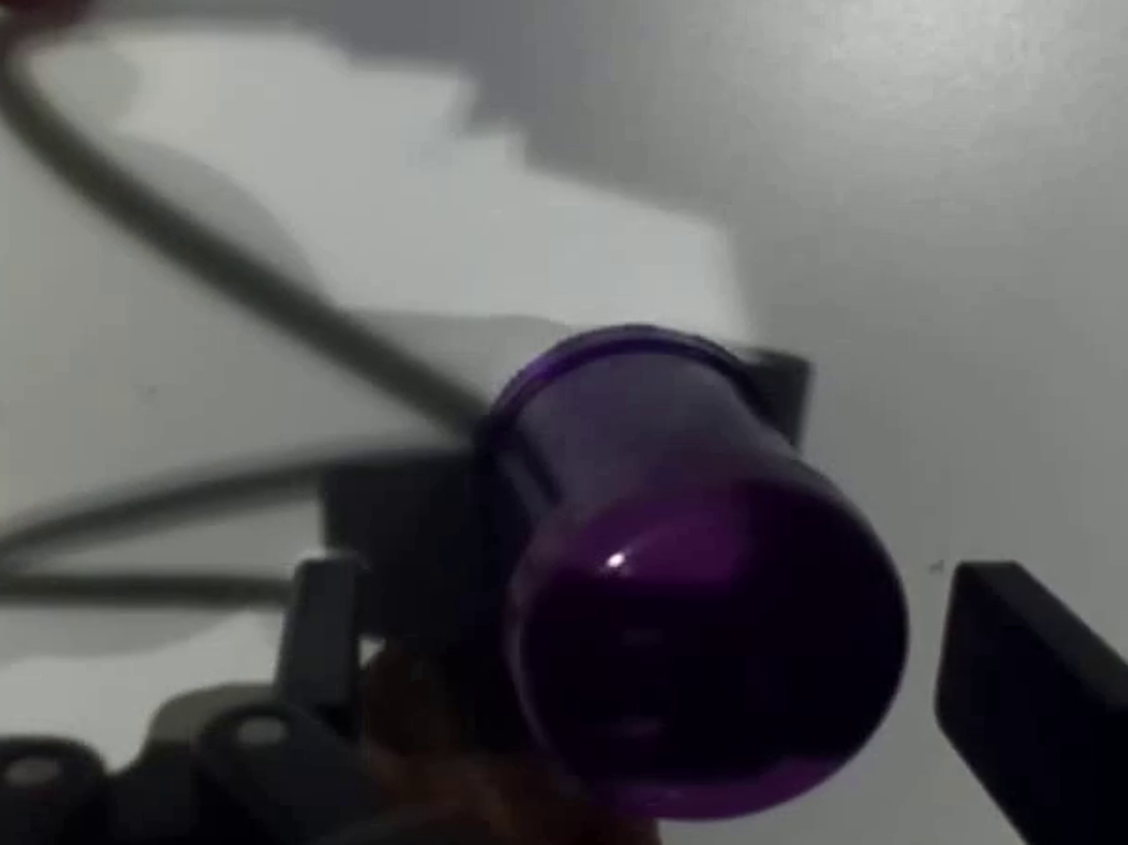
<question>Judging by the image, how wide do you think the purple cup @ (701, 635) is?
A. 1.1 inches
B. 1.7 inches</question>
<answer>B</answer>
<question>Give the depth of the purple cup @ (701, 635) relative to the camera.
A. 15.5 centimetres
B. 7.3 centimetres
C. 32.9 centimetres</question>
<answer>A</answer>
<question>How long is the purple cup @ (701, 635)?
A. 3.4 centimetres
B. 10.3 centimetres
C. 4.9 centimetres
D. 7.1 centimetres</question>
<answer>D</answer>
